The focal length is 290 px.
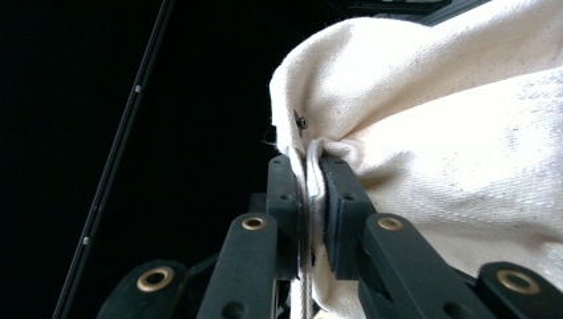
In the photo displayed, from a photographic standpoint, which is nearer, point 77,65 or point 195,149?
point 77,65

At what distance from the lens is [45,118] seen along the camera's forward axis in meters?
0.899

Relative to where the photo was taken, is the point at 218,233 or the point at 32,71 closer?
the point at 32,71

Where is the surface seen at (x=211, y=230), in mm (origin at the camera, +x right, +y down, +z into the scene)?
(-286, 296, 1194)

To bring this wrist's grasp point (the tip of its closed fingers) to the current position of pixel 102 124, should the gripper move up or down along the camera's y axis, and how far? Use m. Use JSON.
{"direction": "up", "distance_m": 0.125}

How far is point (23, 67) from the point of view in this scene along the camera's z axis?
87.2 cm

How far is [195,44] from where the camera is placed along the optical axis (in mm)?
1147

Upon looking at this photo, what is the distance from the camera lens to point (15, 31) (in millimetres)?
863

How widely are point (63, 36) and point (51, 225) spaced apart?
60.4 cm

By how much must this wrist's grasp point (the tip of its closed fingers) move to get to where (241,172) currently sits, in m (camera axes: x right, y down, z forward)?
(-0.183, 0.050, 1.145)

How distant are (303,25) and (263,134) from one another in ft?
2.001

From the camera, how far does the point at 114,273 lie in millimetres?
1009

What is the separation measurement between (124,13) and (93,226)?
2.428 ft

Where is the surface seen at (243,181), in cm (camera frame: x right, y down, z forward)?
(-16.3, 9.7, 126.5)

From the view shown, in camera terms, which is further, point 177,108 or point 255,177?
point 255,177

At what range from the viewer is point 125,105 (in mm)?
1007

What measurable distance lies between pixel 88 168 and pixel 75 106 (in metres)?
0.203

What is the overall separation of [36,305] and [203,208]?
1.929 feet

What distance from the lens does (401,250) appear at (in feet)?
0.200

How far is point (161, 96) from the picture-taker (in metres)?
1.078

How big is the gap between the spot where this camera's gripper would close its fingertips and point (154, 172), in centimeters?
107.2

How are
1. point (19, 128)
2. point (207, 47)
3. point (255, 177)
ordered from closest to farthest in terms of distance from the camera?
point (19, 128) → point (207, 47) → point (255, 177)

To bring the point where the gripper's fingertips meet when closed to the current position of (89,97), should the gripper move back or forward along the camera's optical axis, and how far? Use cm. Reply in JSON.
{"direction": "forward", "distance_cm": 84.1}

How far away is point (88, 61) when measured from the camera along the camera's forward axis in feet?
3.117

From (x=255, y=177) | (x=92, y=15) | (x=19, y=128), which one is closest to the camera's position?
(x=19, y=128)

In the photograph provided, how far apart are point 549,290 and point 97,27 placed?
122.0 centimetres

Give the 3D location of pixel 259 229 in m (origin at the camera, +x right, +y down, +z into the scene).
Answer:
(-0.005, 0.017, 0.069)
